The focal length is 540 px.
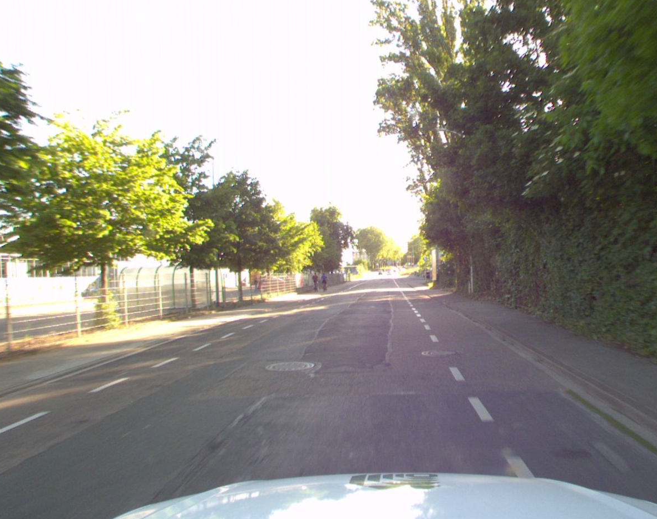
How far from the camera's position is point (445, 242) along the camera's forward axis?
27614 mm

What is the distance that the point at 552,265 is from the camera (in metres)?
12.7

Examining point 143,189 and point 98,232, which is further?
point 143,189

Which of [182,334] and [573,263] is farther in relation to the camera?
[182,334]

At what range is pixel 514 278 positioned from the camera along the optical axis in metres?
18.7

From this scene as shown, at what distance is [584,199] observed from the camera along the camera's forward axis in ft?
32.9

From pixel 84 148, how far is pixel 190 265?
9086 millimetres

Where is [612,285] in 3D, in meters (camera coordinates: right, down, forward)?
(5.44, 0.49, 9.74)

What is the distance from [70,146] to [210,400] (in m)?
12.0

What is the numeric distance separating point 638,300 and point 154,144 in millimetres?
13568

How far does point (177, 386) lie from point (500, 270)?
16.5 m

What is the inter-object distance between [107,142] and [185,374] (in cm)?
1111

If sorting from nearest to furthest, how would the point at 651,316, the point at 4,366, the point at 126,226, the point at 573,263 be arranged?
the point at 651,316 < the point at 4,366 < the point at 573,263 < the point at 126,226

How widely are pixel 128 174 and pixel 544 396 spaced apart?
1267cm

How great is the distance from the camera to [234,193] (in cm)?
2608

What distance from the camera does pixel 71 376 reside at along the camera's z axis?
30.6 feet

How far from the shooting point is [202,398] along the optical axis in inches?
264

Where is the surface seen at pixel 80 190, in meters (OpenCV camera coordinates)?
(-6.21, -1.72, 14.58)

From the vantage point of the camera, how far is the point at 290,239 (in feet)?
124

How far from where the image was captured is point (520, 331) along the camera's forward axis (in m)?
11.1

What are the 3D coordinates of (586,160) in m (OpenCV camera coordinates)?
(4.24, -1.60, 8.45)

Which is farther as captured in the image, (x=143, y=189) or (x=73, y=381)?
(x=143, y=189)

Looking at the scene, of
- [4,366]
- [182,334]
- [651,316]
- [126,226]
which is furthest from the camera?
[126,226]
